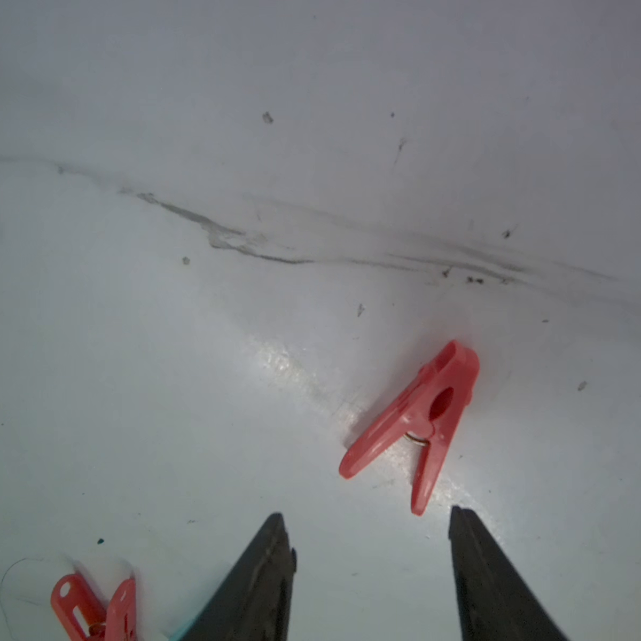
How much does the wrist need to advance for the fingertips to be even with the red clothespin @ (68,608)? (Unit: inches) 0.9 inches in the pointing direction.
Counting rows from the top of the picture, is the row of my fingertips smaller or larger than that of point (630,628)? The row number is smaller for the fingertips.
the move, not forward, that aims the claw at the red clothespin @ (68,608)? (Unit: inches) Correction is 4.8 inches to the left and 3.3 inches down.
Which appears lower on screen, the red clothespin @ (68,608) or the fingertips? The red clothespin @ (68,608) is lower in the frame.
